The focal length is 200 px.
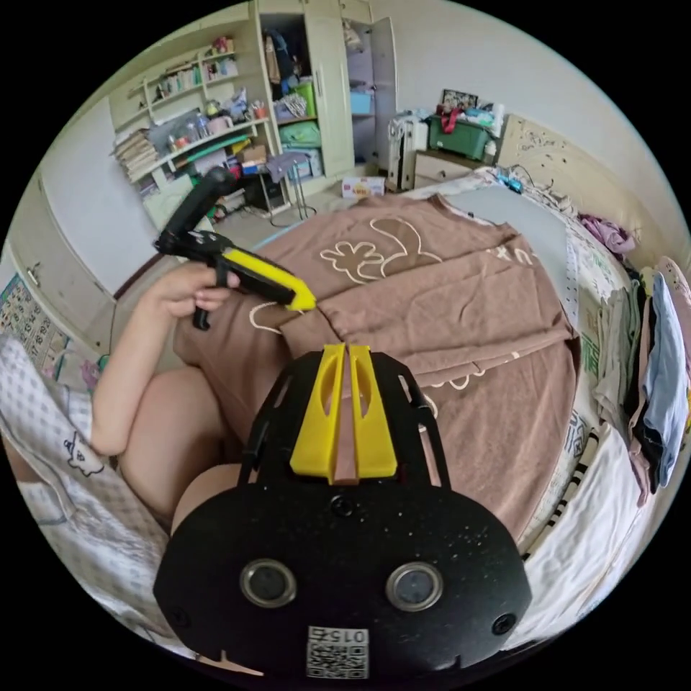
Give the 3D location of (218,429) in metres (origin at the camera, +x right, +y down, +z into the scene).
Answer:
(-0.197, 0.124, 0.264)

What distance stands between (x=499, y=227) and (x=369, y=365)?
0.64 metres

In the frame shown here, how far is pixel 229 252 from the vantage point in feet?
0.70

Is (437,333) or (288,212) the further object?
(288,212)

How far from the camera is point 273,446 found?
0.210ft

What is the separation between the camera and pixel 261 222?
1648 mm

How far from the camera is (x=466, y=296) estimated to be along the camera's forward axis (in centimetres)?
29.4

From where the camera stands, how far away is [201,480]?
0.15m

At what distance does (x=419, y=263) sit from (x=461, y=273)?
8.1cm

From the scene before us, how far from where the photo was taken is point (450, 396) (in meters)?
0.22

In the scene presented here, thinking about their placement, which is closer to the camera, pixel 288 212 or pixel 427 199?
pixel 427 199

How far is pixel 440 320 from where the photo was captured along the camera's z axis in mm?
272

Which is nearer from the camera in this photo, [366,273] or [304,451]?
[304,451]

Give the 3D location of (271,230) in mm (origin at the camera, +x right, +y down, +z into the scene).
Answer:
(-656, -1059, 1544)

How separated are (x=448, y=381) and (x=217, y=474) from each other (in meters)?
0.28

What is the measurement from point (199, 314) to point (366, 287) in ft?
0.86

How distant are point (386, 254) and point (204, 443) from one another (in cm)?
45.0

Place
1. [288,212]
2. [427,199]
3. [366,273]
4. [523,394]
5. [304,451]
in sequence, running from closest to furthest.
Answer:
1. [304,451]
2. [523,394]
3. [366,273]
4. [427,199]
5. [288,212]

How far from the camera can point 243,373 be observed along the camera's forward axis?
0.24 m

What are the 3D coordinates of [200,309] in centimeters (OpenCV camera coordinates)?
(-21.3, -6.0, 25.0)

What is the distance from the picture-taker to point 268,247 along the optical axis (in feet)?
1.30

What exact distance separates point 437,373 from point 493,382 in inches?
3.27

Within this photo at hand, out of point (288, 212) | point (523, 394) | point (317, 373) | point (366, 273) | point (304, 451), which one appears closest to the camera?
point (304, 451)
